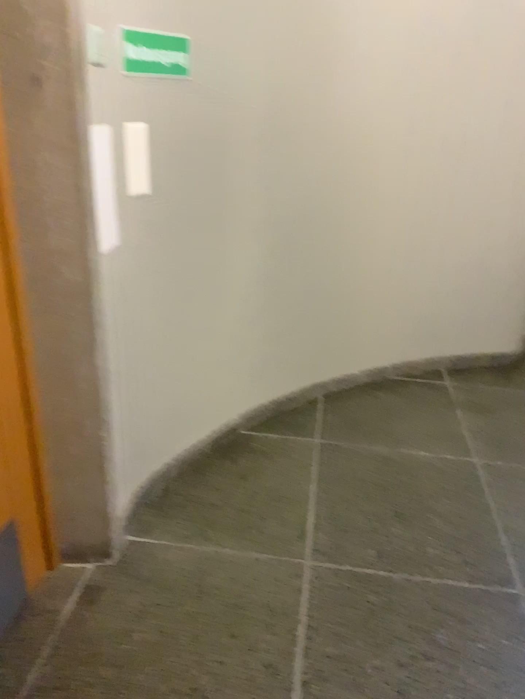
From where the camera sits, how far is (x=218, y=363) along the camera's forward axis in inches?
94.7

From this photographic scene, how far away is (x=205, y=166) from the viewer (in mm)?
2020

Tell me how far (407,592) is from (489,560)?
0.35m

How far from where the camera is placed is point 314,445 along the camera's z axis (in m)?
2.52

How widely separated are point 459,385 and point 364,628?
5.80ft

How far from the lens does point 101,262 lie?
1.68m

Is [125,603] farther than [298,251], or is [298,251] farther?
[298,251]

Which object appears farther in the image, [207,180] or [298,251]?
[298,251]

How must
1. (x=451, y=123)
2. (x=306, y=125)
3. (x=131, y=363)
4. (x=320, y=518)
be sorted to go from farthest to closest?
1. (x=451, y=123)
2. (x=306, y=125)
3. (x=320, y=518)
4. (x=131, y=363)

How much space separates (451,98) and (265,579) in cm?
226

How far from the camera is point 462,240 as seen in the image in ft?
10.0

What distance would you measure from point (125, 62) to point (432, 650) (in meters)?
1.84

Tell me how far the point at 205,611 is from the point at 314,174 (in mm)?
1735

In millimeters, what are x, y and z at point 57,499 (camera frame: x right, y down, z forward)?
(-618, 478, 1753)

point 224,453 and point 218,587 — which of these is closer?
point 218,587

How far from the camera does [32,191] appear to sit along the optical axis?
1384 millimetres

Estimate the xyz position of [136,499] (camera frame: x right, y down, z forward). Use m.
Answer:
(-0.45, 0.58, 2.11)

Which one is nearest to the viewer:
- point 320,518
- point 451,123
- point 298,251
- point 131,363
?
point 131,363

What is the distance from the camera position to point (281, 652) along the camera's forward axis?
1.58 meters

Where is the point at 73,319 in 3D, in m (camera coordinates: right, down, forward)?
(-0.49, -0.06, 1.52)

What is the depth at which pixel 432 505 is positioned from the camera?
2186 millimetres

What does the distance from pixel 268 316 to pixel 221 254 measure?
44 cm

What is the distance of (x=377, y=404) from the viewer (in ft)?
9.43
